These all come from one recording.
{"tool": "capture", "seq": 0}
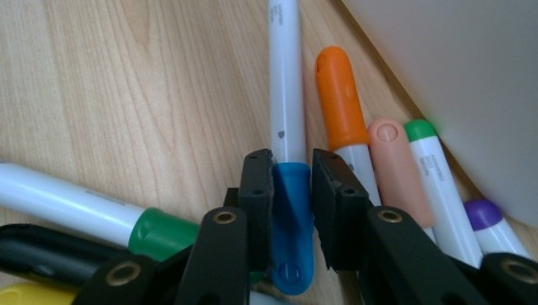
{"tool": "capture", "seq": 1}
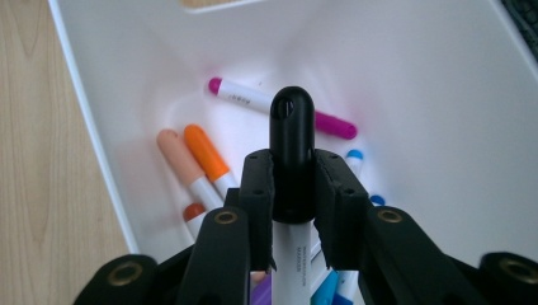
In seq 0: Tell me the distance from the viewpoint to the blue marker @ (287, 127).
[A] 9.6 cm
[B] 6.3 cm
A
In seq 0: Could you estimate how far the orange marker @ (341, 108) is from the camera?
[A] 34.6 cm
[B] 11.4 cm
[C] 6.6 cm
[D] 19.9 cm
B
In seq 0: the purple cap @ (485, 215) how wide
1.2 cm
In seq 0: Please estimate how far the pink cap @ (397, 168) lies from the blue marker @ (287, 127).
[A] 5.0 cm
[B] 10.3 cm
A
